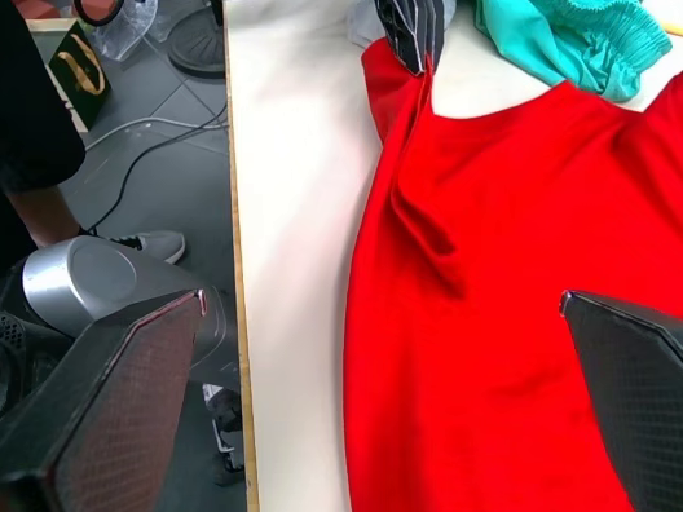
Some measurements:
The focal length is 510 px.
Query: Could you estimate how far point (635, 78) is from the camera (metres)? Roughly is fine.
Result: 0.34 m
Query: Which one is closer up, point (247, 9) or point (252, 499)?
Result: Point (252, 499)
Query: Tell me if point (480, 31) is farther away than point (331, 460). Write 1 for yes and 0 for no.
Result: 1
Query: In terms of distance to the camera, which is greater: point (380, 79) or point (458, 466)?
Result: Point (380, 79)
